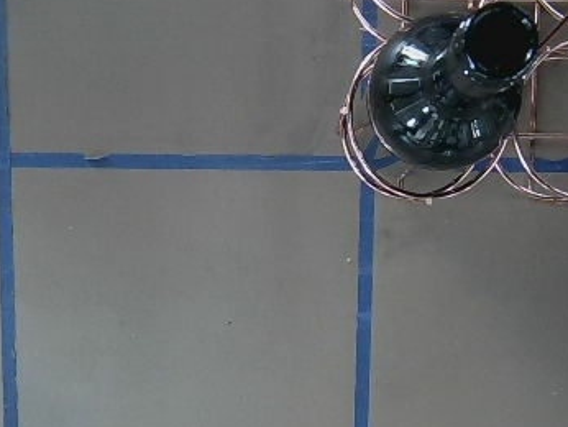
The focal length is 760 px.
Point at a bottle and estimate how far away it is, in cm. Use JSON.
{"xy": [450, 73], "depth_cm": 27.6}
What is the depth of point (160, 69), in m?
0.502
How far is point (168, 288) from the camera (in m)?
0.520
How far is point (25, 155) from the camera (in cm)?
50.8
